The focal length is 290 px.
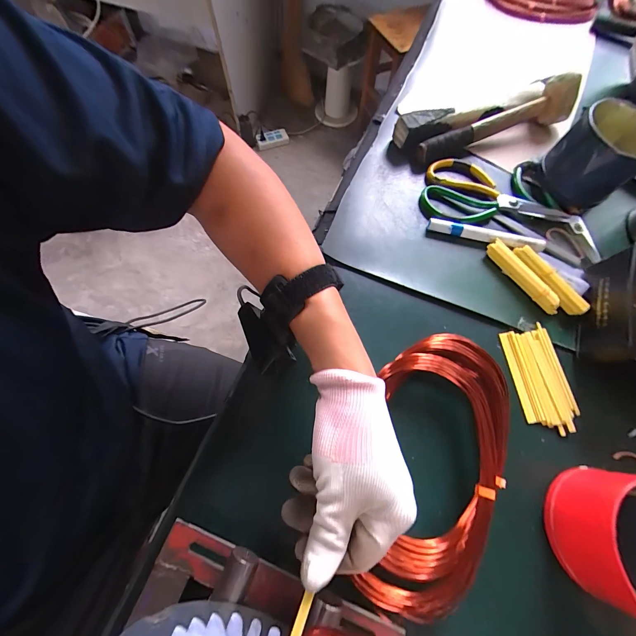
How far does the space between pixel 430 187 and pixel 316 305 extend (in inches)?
11.68

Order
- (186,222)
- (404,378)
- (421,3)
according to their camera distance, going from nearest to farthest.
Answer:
(404,378)
(421,3)
(186,222)

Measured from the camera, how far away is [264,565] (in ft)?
0.761

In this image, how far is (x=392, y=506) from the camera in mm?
187

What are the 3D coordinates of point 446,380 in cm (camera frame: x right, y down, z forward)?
(12.6, 6.2, 28.9)

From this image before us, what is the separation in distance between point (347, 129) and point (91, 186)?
156.4cm

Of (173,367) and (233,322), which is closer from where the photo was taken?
(173,367)

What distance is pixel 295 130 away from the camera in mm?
1418

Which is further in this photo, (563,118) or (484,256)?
(563,118)

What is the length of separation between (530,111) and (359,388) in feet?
1.730

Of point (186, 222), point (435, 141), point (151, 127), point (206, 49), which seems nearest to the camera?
point (151, 127)

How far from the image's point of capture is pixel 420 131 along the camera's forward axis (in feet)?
1.385

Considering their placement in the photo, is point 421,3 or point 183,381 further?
point 421,3

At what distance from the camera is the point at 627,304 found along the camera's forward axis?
0.296 metres

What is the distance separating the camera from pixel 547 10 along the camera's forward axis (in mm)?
620

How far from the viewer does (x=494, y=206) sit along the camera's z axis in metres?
0.396

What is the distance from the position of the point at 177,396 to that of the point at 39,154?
344 mm

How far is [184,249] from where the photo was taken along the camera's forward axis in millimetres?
1267

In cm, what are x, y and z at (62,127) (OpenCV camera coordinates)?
(-13.9, -10.3, 16.0)

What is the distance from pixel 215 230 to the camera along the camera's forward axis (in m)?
0.275

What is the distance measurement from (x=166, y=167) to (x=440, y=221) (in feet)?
1.044

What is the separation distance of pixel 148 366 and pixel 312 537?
1.131 feet

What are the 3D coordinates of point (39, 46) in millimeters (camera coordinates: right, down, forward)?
(-145, -141, 153)
